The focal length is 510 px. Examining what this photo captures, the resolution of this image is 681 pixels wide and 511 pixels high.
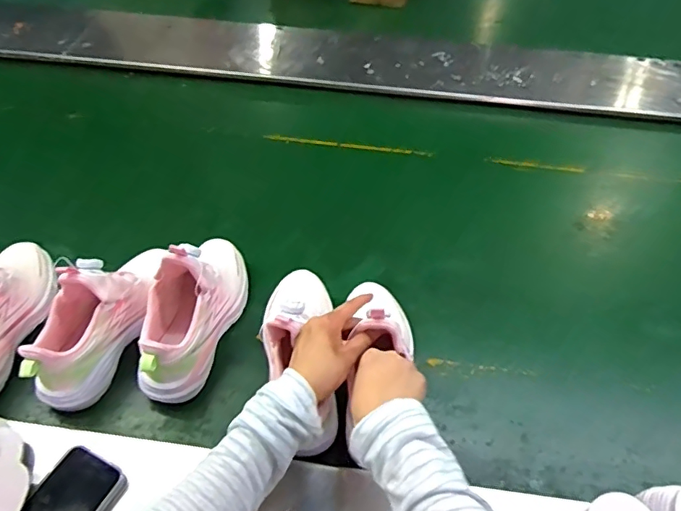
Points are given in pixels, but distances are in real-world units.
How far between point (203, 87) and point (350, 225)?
1.708 ft

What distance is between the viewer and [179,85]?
3.726ft

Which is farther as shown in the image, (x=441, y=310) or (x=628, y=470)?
(x=441, y=310)

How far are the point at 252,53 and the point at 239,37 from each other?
0.163 feet

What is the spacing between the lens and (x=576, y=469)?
59.7 centimetres

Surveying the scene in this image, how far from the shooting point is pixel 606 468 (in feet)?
1.967

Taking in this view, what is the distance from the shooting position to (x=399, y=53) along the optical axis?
117.3cm

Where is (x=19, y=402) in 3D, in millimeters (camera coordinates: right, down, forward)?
(-389, 178, 621)

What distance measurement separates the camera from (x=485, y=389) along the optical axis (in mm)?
665

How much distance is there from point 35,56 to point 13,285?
0.729 m

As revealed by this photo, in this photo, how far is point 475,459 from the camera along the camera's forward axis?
0.607 meters

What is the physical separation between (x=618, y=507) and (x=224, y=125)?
908mm

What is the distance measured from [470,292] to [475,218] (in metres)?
0.164

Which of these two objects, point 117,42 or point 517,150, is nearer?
point 517,150

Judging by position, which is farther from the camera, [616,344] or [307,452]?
[616,344]

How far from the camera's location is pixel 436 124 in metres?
1.049

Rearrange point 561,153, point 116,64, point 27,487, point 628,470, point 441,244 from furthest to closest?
point 116,64 → point 561,153 → point 441,244 → point 628,470 → point 27,487

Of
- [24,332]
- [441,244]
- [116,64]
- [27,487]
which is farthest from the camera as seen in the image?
[116,64]

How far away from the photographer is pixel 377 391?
0.508m

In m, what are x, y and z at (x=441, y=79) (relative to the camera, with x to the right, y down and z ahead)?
(0.219, -0.379, 1.112)

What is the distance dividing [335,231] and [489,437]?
40.2 cm

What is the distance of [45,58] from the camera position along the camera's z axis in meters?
1.137

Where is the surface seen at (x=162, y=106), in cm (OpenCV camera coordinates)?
(-36.8, -30.8, 106.3)
